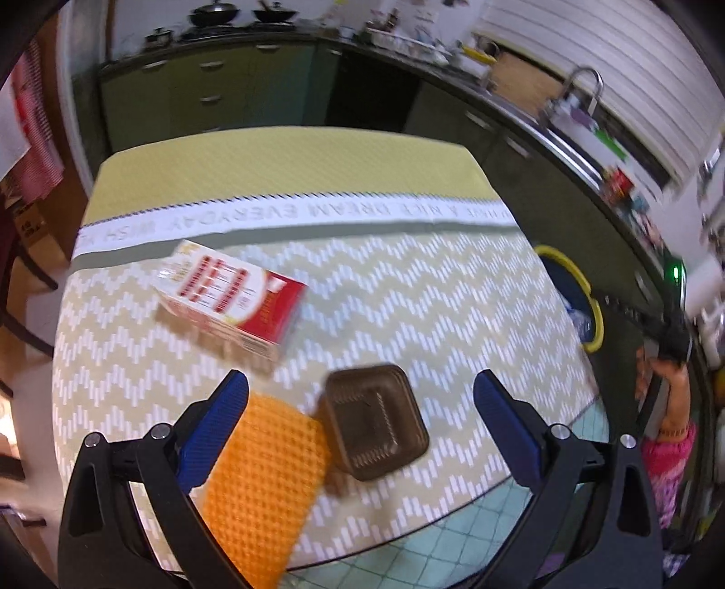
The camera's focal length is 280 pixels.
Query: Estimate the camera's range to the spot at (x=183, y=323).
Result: Maybe 19.1 cm.
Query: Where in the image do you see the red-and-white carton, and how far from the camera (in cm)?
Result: (x=231, y=301), 17.7 cm
